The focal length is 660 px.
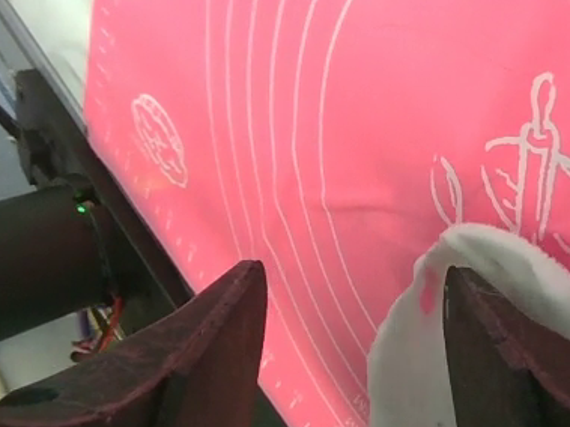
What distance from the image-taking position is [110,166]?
0.329 metres

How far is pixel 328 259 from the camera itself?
0.207 m

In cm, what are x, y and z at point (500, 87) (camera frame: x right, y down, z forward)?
(4.7, -2.7, 13.7)

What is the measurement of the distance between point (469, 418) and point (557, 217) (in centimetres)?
4.9

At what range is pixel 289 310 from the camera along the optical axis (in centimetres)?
23.6

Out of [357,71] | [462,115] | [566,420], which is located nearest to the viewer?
[566,420]

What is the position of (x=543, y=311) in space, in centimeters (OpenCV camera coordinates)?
(5.5, 2.1, 13.5)

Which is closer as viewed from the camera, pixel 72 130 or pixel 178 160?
pixel 178 160

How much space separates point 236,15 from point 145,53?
0.070 m

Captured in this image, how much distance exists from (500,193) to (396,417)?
7.0 centimetres

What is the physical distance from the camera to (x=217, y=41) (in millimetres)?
221

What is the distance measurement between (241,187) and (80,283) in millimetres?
122

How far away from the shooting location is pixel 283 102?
0.661 ft

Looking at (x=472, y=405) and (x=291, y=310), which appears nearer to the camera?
(x=472, y=405)

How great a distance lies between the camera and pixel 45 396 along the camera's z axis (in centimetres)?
7.6

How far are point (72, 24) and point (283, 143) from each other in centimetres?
16.1

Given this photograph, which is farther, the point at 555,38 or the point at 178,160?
the point at 178,160

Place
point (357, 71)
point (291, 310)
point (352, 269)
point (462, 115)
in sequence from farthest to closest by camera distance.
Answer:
point (291, 310)
point (352, 269)
point (357, 71)
point (462, 115)

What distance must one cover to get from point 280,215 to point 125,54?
0.111m

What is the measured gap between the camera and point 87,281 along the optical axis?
321 millimetres

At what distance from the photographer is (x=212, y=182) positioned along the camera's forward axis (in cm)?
25.3

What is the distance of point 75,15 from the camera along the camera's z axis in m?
0.310

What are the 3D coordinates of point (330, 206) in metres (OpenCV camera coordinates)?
(0.014, -0.002, 0.198)
